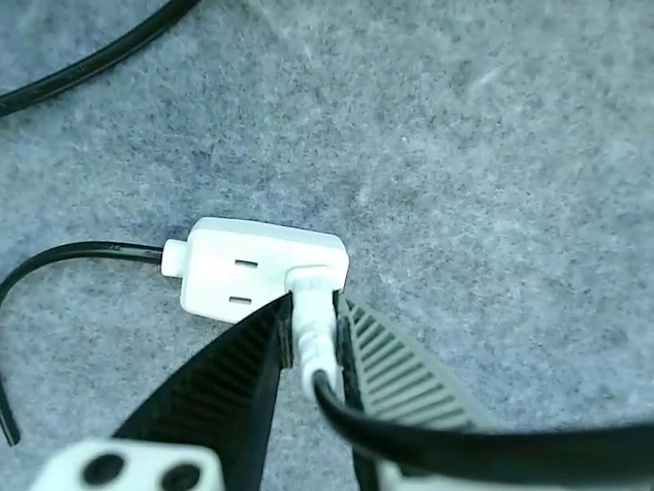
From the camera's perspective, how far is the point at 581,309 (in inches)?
6.30

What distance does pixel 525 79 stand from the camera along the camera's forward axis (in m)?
0.133

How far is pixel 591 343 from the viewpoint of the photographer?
165 millimetres

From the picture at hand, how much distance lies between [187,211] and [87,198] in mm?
31

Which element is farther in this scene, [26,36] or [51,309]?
[51,309]

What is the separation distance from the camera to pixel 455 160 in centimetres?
14.1

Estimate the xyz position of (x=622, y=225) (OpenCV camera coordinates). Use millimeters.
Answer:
(94, -6, 149)

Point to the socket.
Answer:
(241, 270)

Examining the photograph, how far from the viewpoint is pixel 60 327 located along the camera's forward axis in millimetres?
161

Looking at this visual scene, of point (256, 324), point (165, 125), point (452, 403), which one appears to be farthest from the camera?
point (165, 125)

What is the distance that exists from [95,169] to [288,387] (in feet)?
0.322

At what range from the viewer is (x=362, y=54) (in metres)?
0.130

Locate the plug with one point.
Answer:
[314, 290]

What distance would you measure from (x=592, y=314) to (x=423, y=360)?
95 millimetres

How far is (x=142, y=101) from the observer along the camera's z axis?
134 millimetres

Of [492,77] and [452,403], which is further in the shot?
[492,77]

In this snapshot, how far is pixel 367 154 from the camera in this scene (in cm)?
14.1

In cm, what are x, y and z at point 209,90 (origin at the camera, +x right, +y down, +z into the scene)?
(-3.4, -4.4, 13.4)
